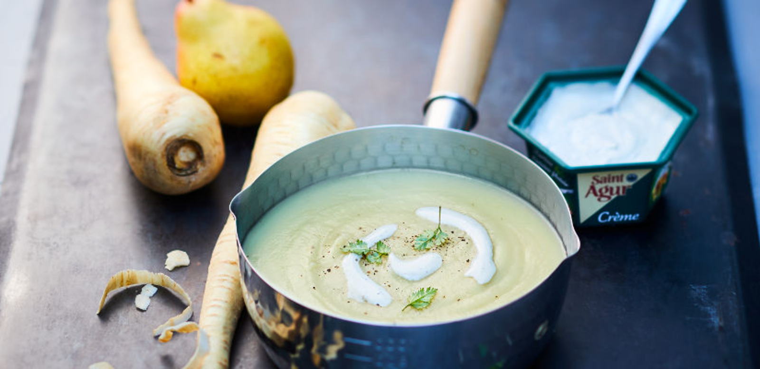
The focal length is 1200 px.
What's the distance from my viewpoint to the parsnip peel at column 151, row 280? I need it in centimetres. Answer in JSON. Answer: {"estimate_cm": 62.5}
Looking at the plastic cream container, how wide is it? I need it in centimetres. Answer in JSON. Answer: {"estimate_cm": 8.8}
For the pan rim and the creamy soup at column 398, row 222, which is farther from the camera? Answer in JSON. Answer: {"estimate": "creamy soup"}
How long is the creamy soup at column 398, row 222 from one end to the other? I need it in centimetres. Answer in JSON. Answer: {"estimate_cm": 15.6}
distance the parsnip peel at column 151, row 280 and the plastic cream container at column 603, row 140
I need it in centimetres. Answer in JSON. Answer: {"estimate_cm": 25.2}
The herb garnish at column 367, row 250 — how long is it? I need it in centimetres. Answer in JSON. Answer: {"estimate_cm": 2.4}
